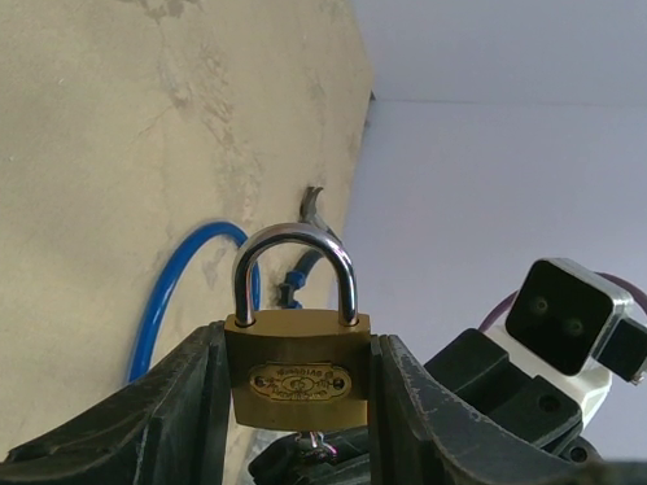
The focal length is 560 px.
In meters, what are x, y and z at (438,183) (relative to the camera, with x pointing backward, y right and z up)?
(-0.920, 0.190, 0.097)

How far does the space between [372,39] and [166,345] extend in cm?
60.7

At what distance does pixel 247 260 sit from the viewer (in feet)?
0.43

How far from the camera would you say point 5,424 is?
1.025ft

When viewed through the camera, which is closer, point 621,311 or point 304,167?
point 621,311

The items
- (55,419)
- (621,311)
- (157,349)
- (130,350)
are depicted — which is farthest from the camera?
(157,349)

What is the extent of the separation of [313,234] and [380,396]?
0.130 feet

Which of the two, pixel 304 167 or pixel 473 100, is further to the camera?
pixel 473 100

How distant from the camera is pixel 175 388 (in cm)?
9.8

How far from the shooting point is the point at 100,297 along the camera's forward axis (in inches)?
14.76

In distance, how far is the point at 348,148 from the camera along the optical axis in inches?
34.10

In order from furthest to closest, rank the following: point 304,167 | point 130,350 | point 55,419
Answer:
point 304,167 > point 130,350 > point 55,419

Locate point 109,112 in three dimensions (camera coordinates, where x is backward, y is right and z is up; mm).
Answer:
(-366, -140, 85)

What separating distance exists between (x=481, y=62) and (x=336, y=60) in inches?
9.74

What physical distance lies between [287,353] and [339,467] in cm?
4.6

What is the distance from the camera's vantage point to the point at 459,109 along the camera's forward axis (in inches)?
38.07

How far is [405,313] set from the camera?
848 mm

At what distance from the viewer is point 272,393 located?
135 mm

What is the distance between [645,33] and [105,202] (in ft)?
2.40

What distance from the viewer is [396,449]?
87mm

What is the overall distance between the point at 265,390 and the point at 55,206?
0.25 meters

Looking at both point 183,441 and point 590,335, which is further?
point 590,335

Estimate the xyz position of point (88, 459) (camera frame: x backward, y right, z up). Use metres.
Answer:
(-0.066, -0.028, -0.026)
